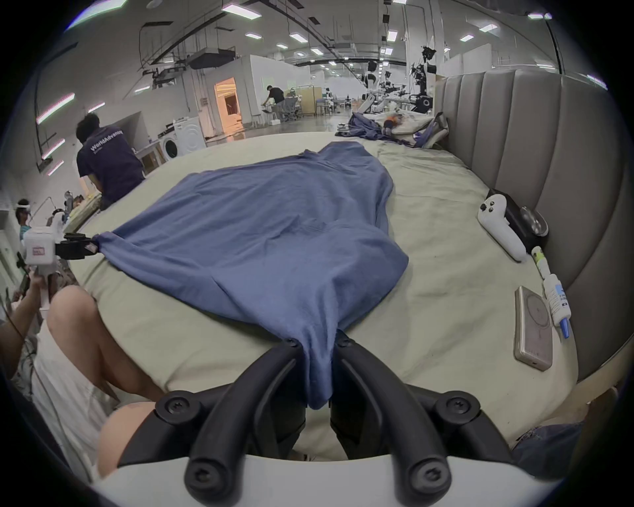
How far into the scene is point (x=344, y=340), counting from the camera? About 0.09 m.
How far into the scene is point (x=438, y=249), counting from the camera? About 0.21 m.
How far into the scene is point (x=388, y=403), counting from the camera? About 0.05 m.
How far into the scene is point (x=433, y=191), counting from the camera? About 0.32 m.
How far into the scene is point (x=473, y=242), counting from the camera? About 0.21 m.
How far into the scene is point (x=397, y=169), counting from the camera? About 0.40 m.
